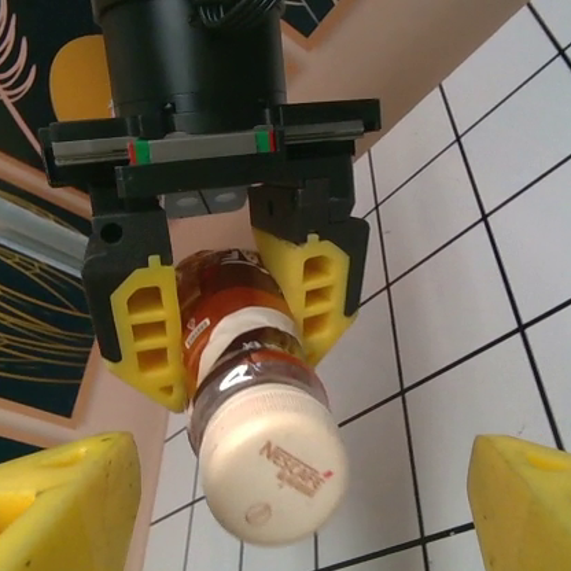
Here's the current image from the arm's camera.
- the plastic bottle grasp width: 0.034 m.
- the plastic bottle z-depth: 0.114 m.
